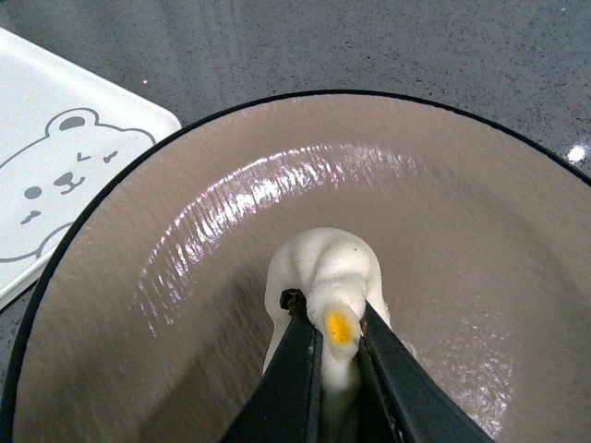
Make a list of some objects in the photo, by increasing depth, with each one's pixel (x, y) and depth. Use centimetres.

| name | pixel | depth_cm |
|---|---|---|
| brown plate | [149, 321] | 13.5 |
| white bear tray | [66, 130] | 25.4 |

